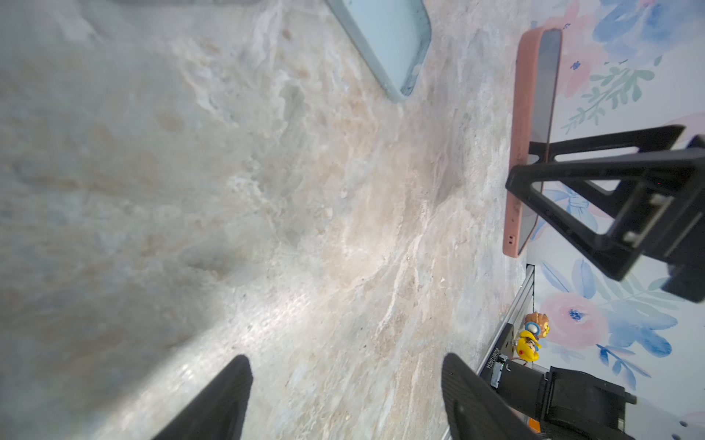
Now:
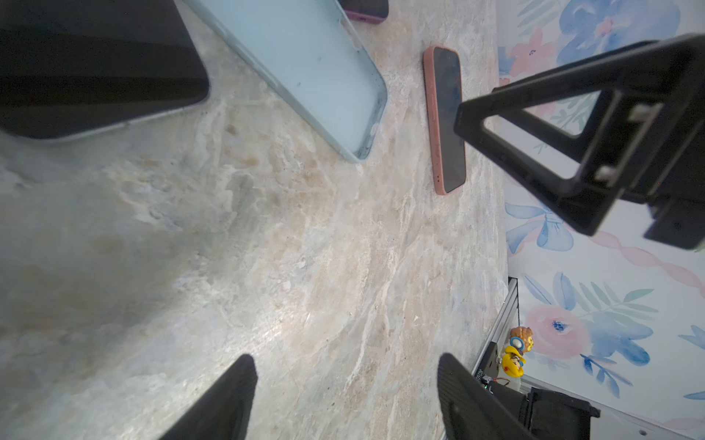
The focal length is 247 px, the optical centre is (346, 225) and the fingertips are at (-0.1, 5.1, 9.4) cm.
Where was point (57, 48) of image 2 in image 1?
out of view
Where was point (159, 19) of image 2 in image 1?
out of view
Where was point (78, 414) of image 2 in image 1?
[137, 292]
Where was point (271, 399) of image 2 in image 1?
[310, 325]
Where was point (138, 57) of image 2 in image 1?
out of view
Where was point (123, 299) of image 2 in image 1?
[182, 183]
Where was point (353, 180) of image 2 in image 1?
[393, 119]
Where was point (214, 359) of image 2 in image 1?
[261, 269]
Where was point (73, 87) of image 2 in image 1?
out of view
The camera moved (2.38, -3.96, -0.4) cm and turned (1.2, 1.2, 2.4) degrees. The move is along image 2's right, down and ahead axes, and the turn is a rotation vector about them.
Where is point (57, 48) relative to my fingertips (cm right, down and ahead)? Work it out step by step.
Same point in image 1: out of view, so can't triangulate
Estimated depth: about 8.3 cm
Right of the camera: about -9.7 cm
Down from the camera: about -5.6 cm
From the fingertips = (right, down, depth) - fingertips = (-9.7, -5.6, 8.3) - (-0.1, 5.1, 9.4) = (-9.6, -10.7, -1.1) cm
Between the fingers? no
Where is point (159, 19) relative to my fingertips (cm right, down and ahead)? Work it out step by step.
Same point in image 1: out of view, so can't triangulate
Estimated depth: about 10.1 cm
Right of the camera: about -7.7 cm
Down from the camera: about -7.9 cm
From the fingertips = (right, down, depth) - fingertips = (-7.7, -7.9, 10.1) - (-0.1, 5.1, 9.4) = (-7.6, -13.0, 0.7) cm
Between the fingers? no
